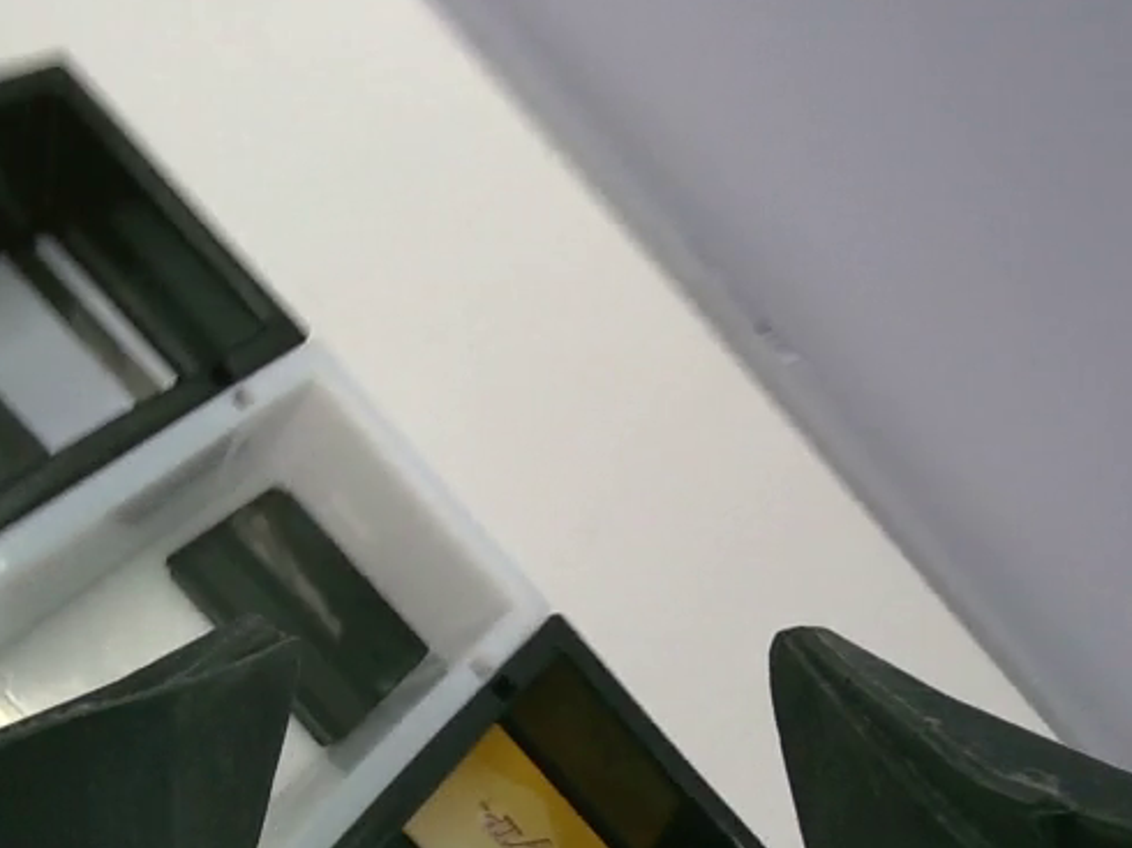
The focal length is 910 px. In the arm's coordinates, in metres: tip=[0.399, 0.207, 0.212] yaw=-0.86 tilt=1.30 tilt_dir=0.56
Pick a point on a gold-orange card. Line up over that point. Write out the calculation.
Gold-orange card: pixel (495, 826)
Spot straight below the gripper: (260, 781)
Error right in the image: about 0.088 m
Error up in the image: about -0.011 m
Image right, in the arm's axes = (cos(yaw), sin(yaw)) = (cos(-0.86), sin(-0.86)) = (0.652, -0.758)
Image up, in the arm's axes = (-sin(yaw), cos(yaw)) = (0.758, 0.652)
Move = error right * image right + error up * image up = 0.088 * (0.652, -0.758) + (-0.011) * (0.758, 0.652) = (0.049, -0.074) m
New position = tip + move = (0.399, 0.207) + (0.049, -0.074) = (0.448, 0.133) m
Length of the move = sqrt(0.049^2 + (-0.074)^2) = 0.089 m
Already lined up (within 0.02 m)? 0.089 >= 0.02, so no
